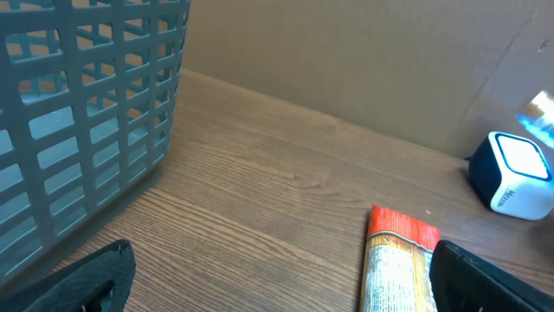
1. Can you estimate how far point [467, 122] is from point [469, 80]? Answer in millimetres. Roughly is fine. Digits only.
82
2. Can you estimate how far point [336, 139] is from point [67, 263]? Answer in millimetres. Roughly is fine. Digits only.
427
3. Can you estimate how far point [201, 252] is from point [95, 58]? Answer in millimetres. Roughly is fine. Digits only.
191
